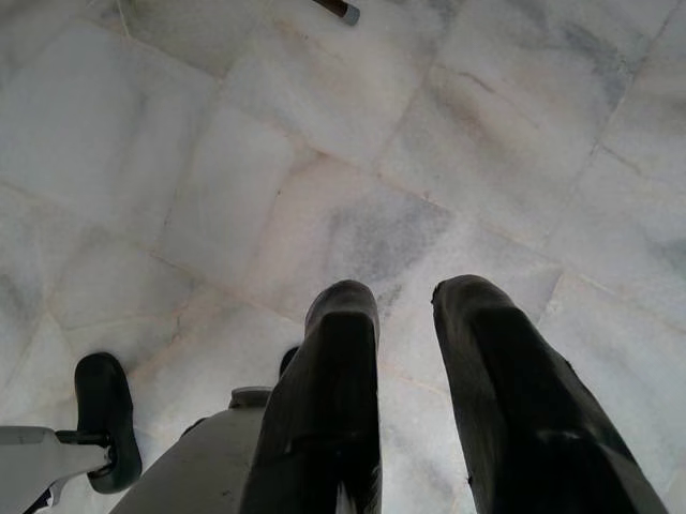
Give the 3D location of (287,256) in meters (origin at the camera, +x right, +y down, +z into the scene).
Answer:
(-0.085, 0.006, 0.658)

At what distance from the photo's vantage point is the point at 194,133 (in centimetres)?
67.5

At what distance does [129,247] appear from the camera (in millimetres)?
661

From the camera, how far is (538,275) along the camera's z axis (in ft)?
2.14

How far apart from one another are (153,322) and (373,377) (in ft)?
2.16

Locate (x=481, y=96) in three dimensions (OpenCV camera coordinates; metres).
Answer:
(0.219, -0.247, 0.674)

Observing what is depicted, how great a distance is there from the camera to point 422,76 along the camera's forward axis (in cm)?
67.8

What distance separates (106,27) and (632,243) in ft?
2.98

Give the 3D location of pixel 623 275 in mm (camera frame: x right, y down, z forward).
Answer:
(432, 36, 654)

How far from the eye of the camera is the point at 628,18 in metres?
0.68

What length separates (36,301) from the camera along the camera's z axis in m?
0.66

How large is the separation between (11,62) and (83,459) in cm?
62.8

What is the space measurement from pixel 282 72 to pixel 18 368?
2.016 ft

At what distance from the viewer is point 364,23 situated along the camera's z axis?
0.69 metres

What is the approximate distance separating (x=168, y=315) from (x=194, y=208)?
169 millimetres

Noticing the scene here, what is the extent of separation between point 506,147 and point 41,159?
737 millimetres

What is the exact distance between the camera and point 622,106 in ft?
2.20

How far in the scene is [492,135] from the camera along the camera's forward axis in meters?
0.67
